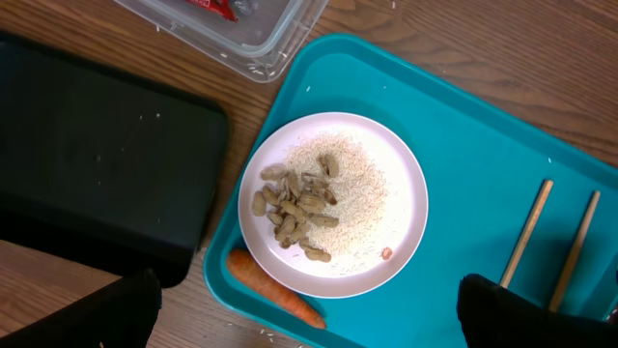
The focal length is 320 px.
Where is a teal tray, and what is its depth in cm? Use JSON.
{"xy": [488, 158], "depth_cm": 32.1}
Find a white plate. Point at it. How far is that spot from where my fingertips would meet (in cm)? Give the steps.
Where the fingertips would meet: at (306, 286), depth ≈ 9.5 cm
White plate: at (296, 272), depth ≈ 33.1 cm
Ahead = object depth − fingertip depth = 33.1 − 9.5 = 23.6 cm
Right of the fingertips ≈ -1.2 cm
Down from the fingertips ≈ 6.9 cm
Distance = √(ahead² + right² + down²) = √(23.6² + (-1.2)² + 6.9²) = 24.6 cm
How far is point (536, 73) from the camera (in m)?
0.314
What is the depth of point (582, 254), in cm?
33.4
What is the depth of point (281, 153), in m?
0.312
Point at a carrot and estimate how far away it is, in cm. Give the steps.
Location: (247, 272)
Edges: (229, 254), (311, 325)
Apparent size = √((311 − 229)² + (325 − 254)²) = 108 px
Actual size ≈ 11.5 cm
Depth = focal length × actual size / apparent size = 320 × 11.5 / 108 = 34.1 cm
